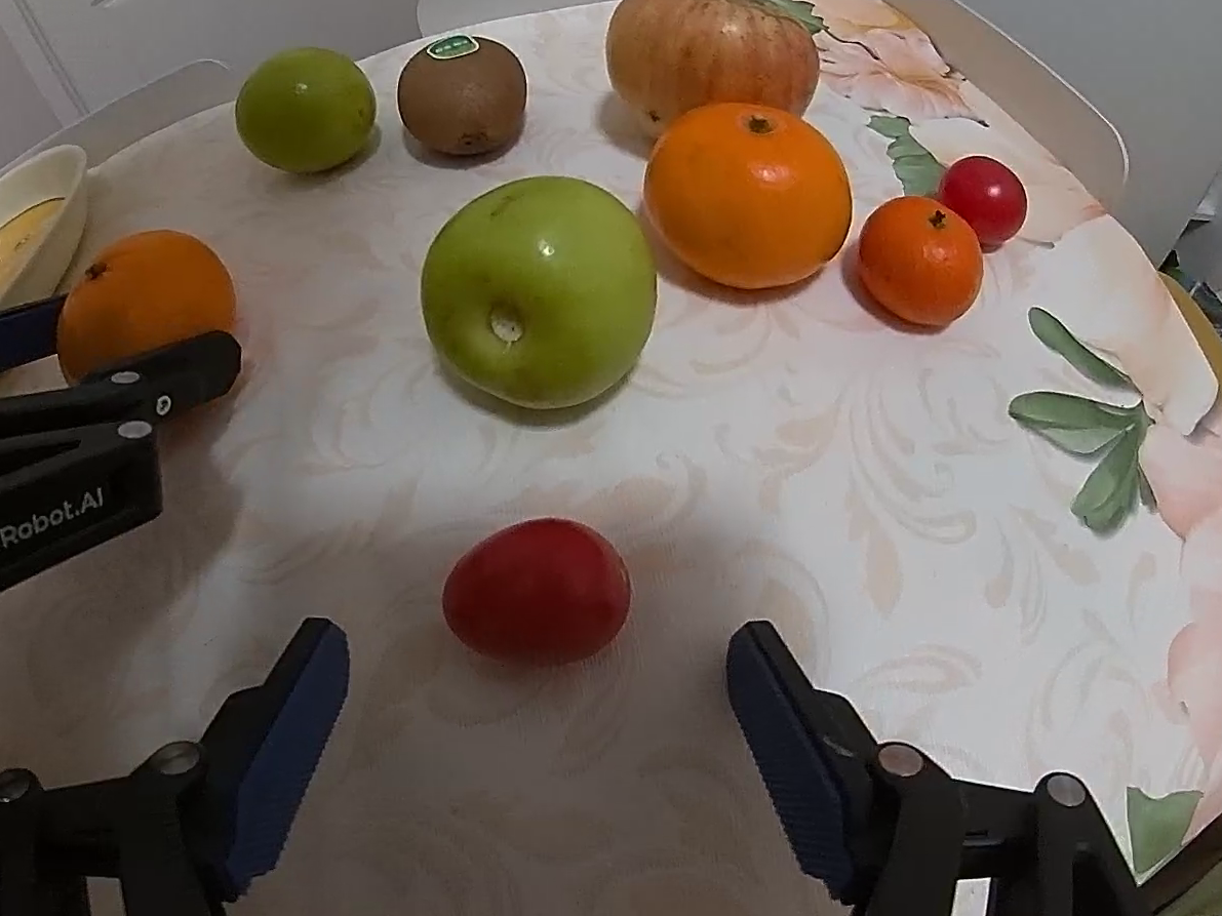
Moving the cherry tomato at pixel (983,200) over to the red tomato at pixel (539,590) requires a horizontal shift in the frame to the left.
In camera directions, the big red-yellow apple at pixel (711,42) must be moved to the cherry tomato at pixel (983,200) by 91 mm right, 38 mm down and 2 mm forward.
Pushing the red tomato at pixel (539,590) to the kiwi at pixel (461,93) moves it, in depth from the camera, farther
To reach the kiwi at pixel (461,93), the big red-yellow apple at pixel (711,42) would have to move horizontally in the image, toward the left.
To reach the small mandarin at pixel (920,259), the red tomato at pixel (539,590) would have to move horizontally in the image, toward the right.
